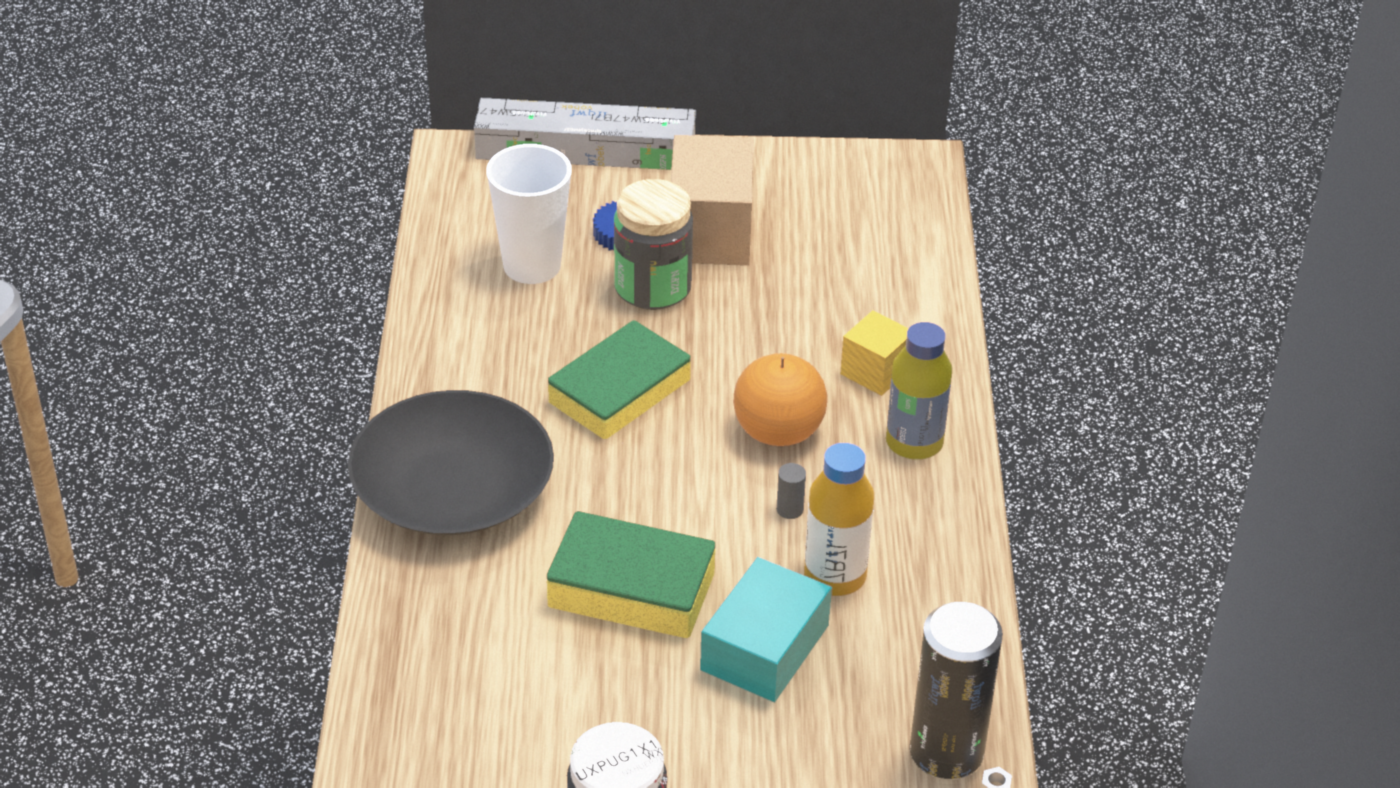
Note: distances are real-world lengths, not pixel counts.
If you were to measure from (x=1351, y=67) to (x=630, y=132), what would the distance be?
652mm

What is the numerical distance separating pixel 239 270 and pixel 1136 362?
127.4 centimetres

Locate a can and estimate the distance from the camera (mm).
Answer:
[955, 690], 1666 mm

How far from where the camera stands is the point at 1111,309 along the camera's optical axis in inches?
138.17

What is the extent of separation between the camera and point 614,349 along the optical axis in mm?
2021

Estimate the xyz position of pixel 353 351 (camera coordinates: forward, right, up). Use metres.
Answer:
(3.412, -0.478, 0.059)

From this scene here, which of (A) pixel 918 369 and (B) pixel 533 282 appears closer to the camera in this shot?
(A) pixel 918 369

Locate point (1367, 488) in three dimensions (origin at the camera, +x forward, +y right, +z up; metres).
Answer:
(2.148, 0.580, -0.082)

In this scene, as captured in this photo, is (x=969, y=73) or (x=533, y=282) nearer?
(x=533, y=282)

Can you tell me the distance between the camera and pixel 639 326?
2042 mm

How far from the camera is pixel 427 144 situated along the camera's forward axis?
226.5cm

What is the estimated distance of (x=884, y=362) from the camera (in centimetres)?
200.2

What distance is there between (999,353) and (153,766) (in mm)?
1288

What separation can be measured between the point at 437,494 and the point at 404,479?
0.031 metres

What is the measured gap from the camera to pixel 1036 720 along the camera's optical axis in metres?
2.951

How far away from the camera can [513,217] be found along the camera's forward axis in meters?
2.066

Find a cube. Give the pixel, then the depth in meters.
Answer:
[872, 351], 2.004 meters

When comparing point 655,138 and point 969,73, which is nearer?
point 655,138

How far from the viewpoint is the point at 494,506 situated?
1.919 m
